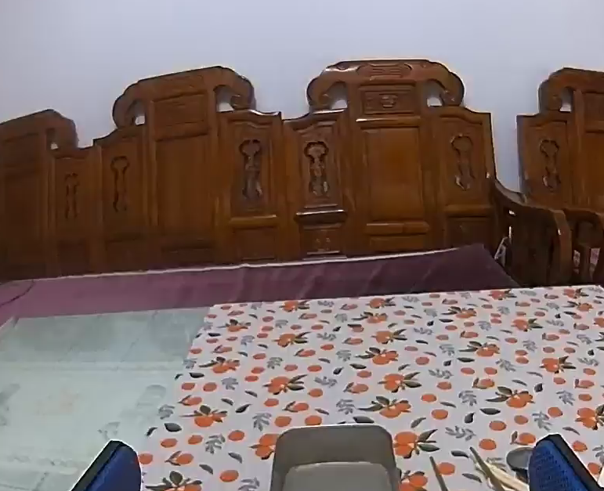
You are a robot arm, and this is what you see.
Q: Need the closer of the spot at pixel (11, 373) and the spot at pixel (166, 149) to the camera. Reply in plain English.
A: Checking the spot at pixel (11, 373) against the spot at pixel (166, 149), the one with less depth is the spot at pixel (11, 373).
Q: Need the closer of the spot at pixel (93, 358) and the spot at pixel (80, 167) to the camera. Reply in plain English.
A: Checking the spot at pixel (93, 358) against the spot at pixel (80, 167), the one with less depth is the spot at pixel (93, 358).
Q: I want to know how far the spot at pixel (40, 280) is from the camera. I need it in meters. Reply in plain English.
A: The spot at pixel (40, 280) sits 1.7 m from the camera.
